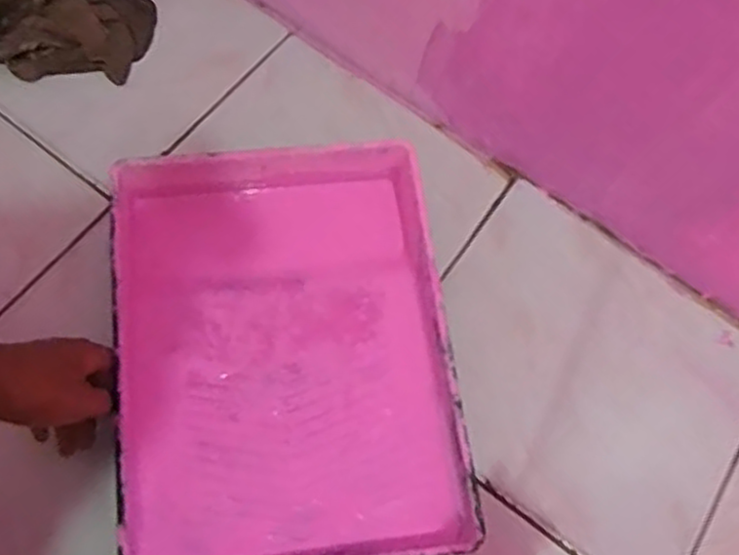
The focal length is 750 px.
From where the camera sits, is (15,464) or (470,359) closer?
(15,464)

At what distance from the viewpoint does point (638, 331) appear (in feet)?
2.46

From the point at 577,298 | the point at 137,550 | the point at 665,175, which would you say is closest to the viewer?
the point at 137,550

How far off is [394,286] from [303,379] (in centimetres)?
11.8

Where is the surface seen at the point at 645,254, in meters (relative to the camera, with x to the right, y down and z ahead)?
(0.274, -0.025, 0.774)

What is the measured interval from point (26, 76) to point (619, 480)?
70.6 centimetres

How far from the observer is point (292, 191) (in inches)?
28.59

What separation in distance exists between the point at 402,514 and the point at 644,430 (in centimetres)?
24.1

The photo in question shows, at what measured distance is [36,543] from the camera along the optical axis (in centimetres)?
61.8

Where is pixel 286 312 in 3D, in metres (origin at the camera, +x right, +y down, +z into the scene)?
(-0.077, 0.031, 0.691)

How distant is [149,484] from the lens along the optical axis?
0.62 m

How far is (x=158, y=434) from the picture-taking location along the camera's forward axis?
0.63m

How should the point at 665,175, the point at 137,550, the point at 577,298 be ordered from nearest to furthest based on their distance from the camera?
the point at 137,550 < the point at 665,175 < the point at 577,298

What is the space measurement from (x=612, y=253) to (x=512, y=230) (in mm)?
103

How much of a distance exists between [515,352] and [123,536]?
0.38 m

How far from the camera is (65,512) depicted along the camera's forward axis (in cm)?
62.8

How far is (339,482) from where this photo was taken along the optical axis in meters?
0.65

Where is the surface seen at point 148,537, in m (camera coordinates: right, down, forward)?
(-0.174, 0.203, 0.602)

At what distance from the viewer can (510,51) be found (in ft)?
2.20

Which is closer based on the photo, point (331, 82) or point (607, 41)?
point (607, 41)

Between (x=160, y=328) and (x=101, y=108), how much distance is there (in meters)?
0.27

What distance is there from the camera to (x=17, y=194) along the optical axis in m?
0.73
